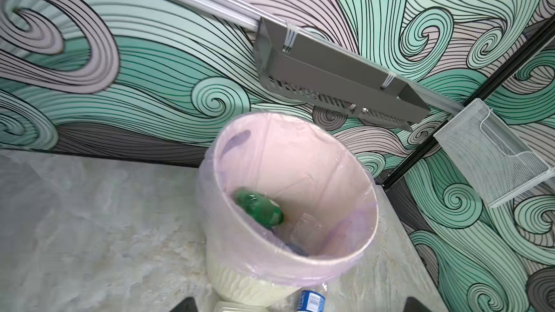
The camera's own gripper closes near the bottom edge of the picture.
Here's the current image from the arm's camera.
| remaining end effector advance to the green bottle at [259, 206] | 33.5 centimetres |
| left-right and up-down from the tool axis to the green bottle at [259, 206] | 8.5 centimetres to the left and 16.3 centimetres down |
